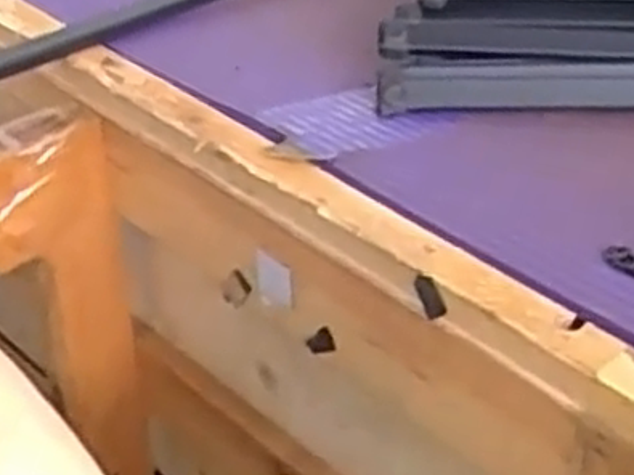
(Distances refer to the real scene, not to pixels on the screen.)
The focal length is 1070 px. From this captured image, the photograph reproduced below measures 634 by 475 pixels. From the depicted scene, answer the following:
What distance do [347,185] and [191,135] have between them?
104 millimetres

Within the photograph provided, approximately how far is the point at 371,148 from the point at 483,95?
0.10 m

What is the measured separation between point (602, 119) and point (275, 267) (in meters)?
0.23

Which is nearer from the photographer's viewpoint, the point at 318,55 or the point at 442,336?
the point at 442,336

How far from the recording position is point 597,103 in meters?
0.67

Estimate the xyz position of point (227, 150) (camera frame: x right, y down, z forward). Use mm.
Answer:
(-50, -49, 611)

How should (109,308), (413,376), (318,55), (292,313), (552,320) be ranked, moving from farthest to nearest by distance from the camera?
(109,308) > (318,55) > (292,313) > (413,376) > (552,320)

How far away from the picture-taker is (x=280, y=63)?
2.370 ft

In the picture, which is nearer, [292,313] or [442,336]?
[442,336]

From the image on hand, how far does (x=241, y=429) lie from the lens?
74.4 cm

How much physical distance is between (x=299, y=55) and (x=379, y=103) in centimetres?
11.0

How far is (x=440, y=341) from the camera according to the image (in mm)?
519

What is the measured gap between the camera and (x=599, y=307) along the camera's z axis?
1.611ft

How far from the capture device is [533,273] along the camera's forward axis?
508 mm

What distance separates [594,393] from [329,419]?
0.26 m

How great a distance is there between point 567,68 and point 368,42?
156 mm

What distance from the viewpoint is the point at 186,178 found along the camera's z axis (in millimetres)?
645

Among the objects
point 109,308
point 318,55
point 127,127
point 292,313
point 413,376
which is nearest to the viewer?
point 413,376

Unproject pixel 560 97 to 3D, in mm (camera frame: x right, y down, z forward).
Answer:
(154, -89, 664)

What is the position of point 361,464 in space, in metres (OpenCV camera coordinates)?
(0.029, 0.142, 0.675)

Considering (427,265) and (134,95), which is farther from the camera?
(134,95)

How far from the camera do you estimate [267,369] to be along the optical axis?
0.72 meters

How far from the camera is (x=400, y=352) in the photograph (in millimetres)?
552
